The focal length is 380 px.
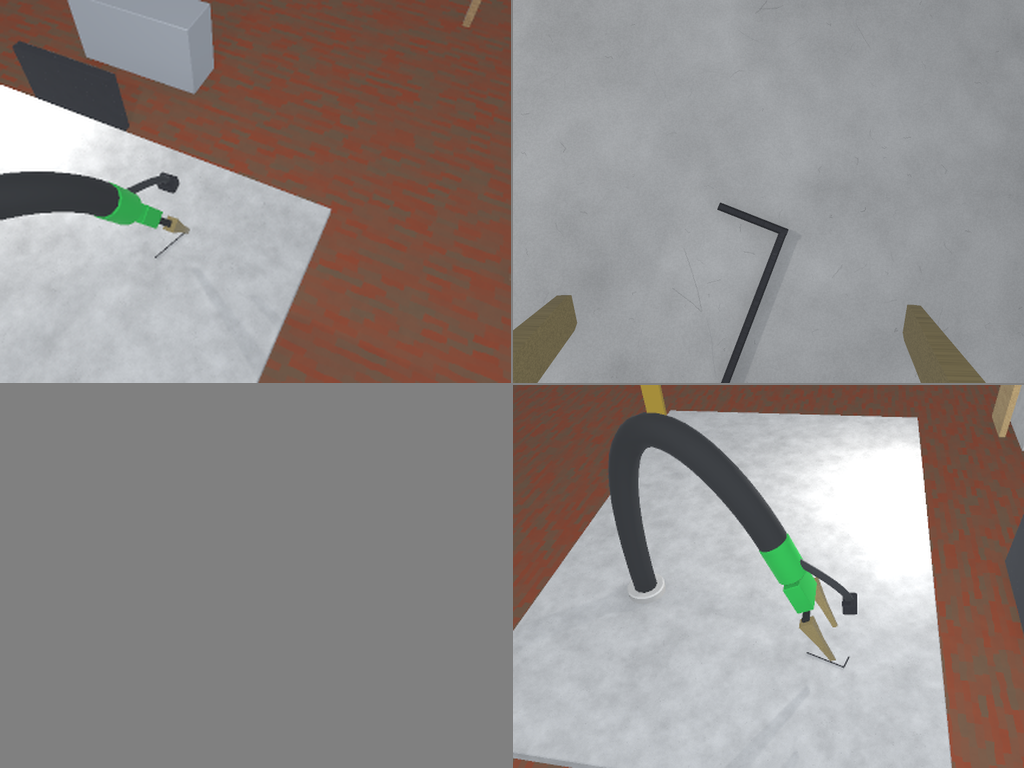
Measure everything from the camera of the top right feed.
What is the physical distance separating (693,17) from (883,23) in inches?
3.33

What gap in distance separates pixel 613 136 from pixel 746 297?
0.09 m

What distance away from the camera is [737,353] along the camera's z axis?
6.02 inches

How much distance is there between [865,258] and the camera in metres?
0.16

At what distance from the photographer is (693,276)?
0.516 feet

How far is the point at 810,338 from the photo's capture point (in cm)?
15.8

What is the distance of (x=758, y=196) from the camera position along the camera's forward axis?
0.531 feet

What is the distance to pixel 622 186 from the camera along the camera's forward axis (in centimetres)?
15.9

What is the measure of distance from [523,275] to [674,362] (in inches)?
2.76

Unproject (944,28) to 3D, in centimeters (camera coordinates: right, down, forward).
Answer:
(8.0, -7.4, 17.3)

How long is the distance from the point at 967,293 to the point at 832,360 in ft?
0.21

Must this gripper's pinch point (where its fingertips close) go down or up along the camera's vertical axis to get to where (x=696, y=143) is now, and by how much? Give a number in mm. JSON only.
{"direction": "up", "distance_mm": 53}

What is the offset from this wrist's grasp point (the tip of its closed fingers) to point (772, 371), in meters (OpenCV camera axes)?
(0.010, 0.040, 0.053)

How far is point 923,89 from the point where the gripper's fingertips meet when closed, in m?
0.13

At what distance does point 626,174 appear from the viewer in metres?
0.16

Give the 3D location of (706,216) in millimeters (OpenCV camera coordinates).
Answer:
(-26, 11, 160)

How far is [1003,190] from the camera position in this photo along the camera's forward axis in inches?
6.62

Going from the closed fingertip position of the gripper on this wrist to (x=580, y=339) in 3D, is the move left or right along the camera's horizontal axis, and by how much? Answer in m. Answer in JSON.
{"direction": "left", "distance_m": 0.067}

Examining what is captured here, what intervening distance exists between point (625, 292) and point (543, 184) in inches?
2.19

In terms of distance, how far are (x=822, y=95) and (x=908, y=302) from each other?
0.10 meters

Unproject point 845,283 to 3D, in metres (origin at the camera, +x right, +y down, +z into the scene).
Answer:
(0.032, 0.039, 0.161)

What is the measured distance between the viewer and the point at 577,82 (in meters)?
0.16
